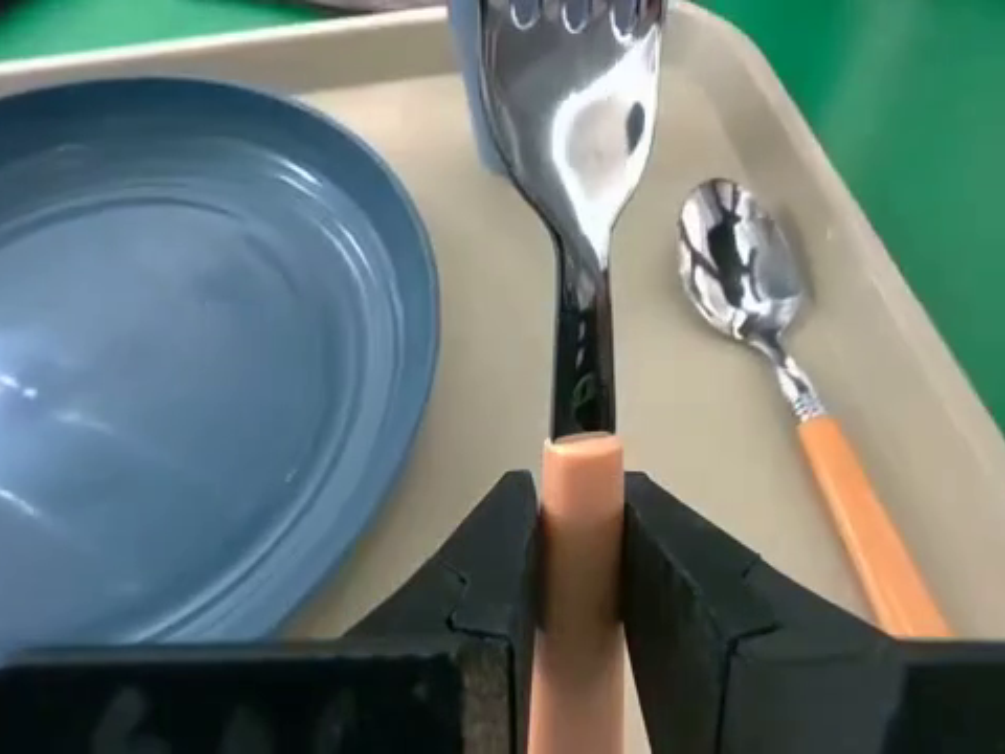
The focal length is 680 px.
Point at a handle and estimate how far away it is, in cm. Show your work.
Pixel: (905, 606)
Edges: (846, 545), (890, 521)
Size in the image = sqrt((890 - 846)**2 + (545 - 521)**2) = 50 px
Real size ~ 1.4 cm
Depth = focal length * real size / size in the image = 680 * 1.4 / 50 = 19.0 cm
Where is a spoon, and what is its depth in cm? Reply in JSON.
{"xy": [742, 279], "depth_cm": 23.5}
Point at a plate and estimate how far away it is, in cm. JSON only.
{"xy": [137, 273], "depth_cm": 25.5}
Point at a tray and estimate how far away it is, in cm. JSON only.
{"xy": [369, 65], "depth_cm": 30.9}
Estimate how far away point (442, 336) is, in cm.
24.6
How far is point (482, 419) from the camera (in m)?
0.23
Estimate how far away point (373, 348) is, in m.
0.23
